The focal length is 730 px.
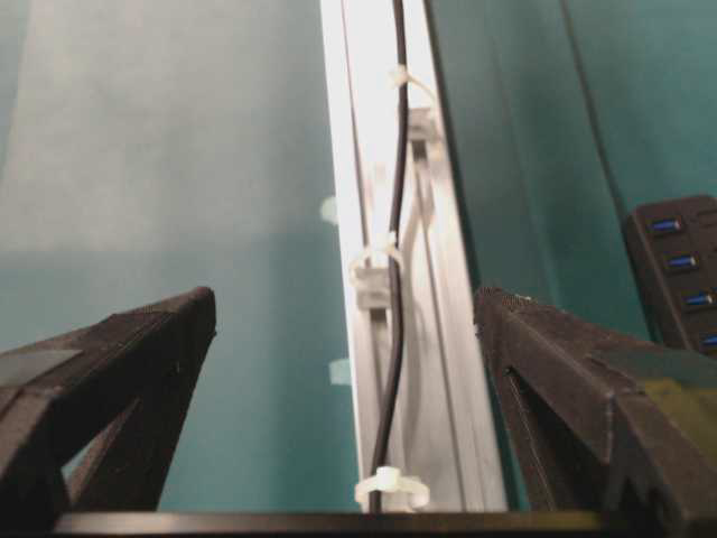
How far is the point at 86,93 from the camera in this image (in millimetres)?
435

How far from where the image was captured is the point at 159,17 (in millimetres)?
461

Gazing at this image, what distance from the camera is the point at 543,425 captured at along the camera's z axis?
125 mm

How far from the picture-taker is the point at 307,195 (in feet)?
1.30

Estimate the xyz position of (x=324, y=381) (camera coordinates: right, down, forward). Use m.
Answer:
(-0.014, 0.049, 0.350)

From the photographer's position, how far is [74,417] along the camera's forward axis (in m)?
0.09

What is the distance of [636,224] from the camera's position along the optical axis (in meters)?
0.36

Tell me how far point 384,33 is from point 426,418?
0.794 ft

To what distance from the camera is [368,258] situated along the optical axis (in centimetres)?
34.5

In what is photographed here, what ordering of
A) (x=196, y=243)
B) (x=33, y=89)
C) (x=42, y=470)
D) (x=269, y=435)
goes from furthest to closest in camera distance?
1. (x=33, y=89)
2. (x=196, y=243)
3. (x=269, y=435)
4. (x=42, y=470)

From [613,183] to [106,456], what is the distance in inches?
13.31

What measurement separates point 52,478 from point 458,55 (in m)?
0.40

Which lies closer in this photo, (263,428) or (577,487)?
(577,487)

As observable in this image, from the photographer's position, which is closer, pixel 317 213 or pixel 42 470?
pixel 42 470

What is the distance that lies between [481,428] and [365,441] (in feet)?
0.16

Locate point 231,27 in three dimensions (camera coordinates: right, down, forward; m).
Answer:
(-0.077, -0.158, 0.455)

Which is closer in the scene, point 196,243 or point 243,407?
point 243,407

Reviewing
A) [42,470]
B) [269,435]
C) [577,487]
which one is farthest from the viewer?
[269,435]

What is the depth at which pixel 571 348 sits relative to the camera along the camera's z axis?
10.7 centimetres

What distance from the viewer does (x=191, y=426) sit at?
1.122ft

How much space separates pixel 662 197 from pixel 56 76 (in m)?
0.36

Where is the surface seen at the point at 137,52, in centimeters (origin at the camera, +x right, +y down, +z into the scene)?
(-13.3, -14.1, 44.9)
